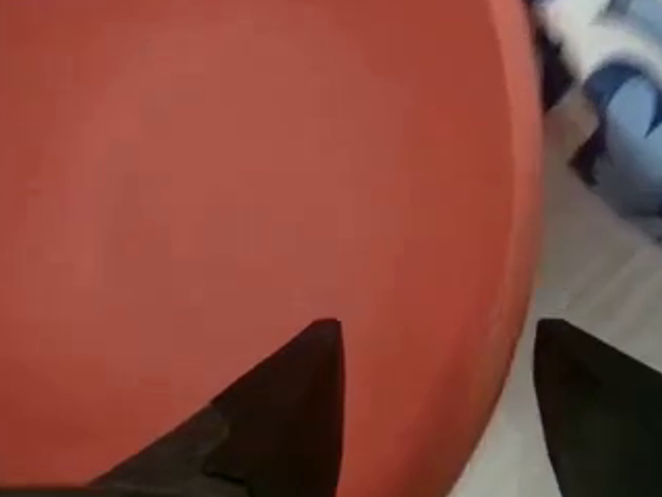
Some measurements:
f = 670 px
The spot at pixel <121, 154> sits 6.8 inches from the camera.
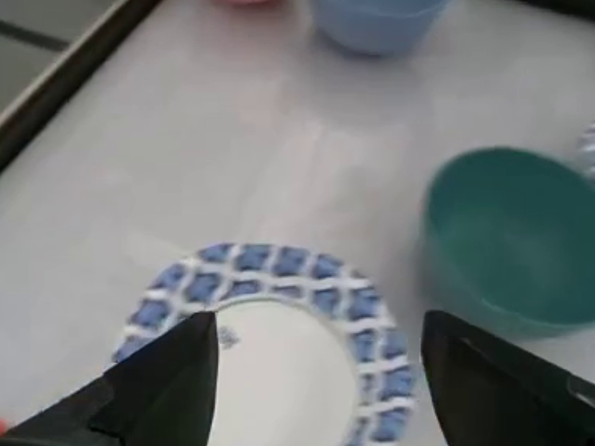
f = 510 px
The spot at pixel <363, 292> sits 14.3 inches from the camera.
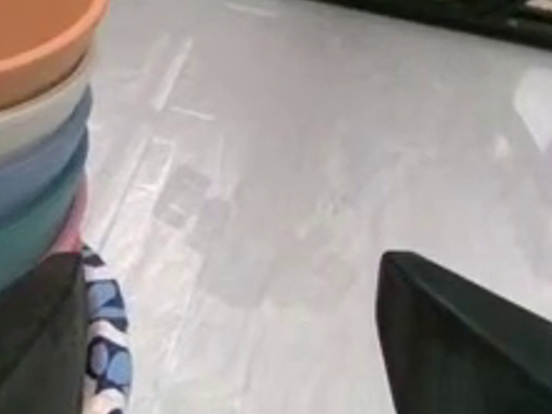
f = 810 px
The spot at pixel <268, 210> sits 17.6 inches from the camera.
